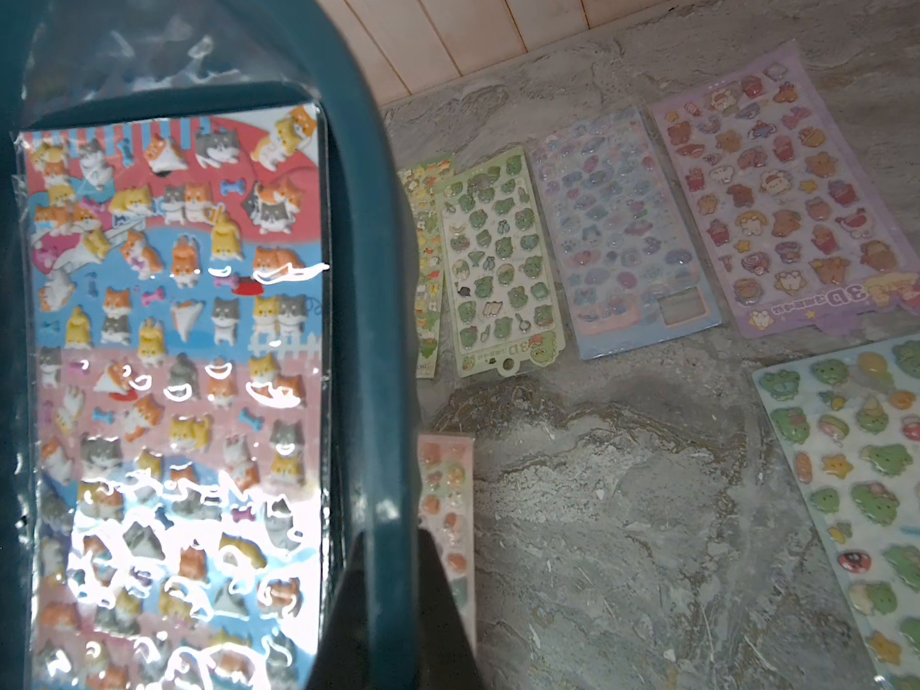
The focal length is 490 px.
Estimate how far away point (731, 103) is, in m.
0.371
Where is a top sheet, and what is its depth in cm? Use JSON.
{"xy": [813, 258], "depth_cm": 31.2}
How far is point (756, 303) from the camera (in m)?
0.322
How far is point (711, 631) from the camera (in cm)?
28.3
